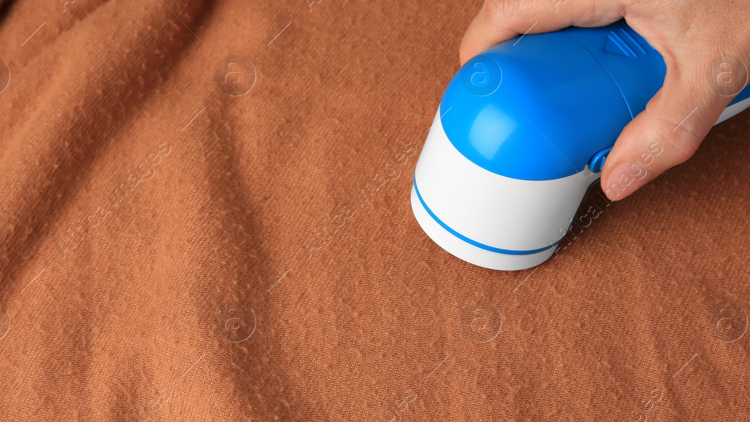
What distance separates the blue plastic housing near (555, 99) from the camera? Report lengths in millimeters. ~368 millimeters
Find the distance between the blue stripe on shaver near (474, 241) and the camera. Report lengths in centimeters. ~41.8 centimeters
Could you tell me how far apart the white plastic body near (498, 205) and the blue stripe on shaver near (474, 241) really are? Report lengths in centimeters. ~2.8 centimeters
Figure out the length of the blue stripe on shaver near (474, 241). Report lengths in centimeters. ~6.1 centimeters
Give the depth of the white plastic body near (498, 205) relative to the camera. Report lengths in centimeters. ~39.6 centimeters
